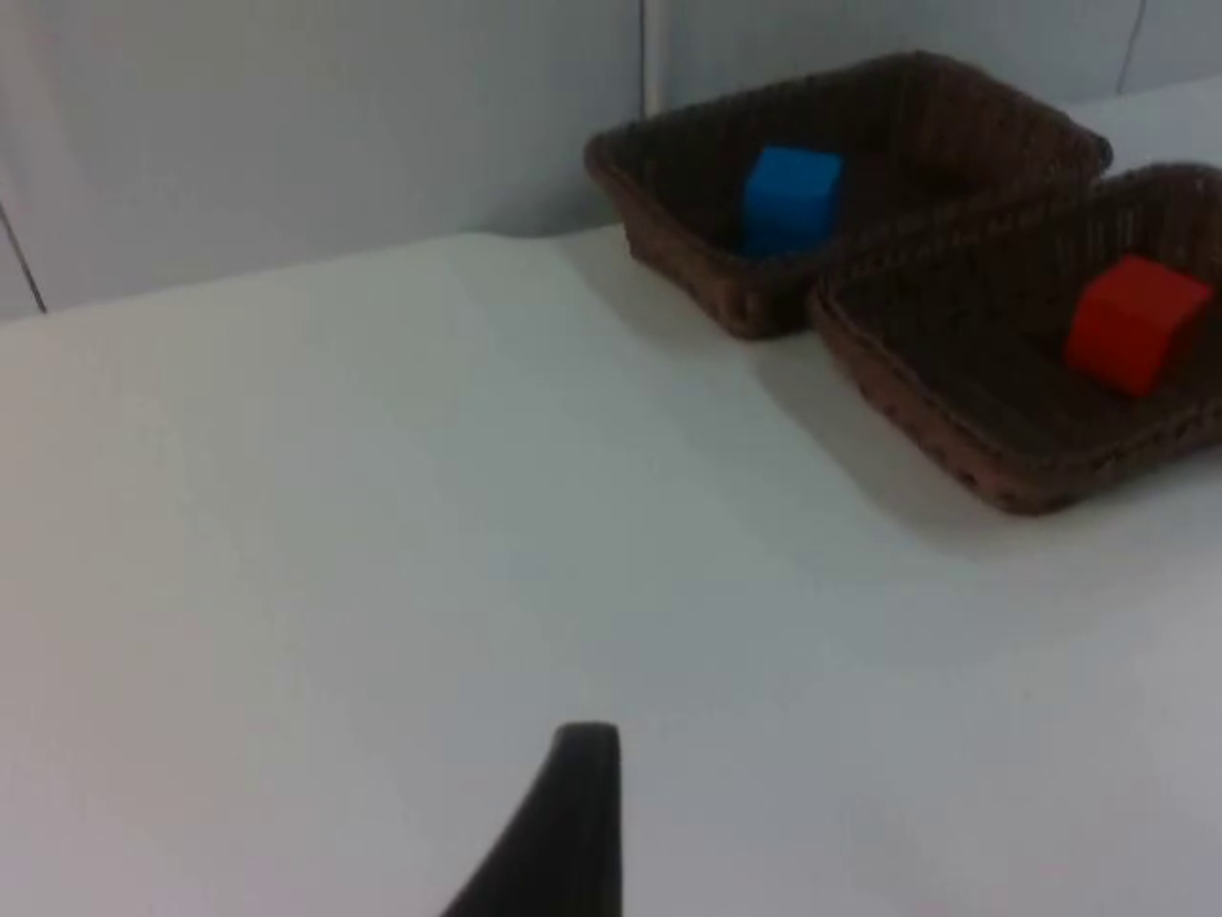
Does moving the blue cube near column 791, row 199 rightward, as the camera sees it, eat into the gap between it and the red cube near column 1135, row 316?
Yes.
Would a hand coming straight in from the left edge of the frame pass the blue cube near column 791, row 199's horizontal position before reaching the red cube near column 1135, row 316's?
Yes.
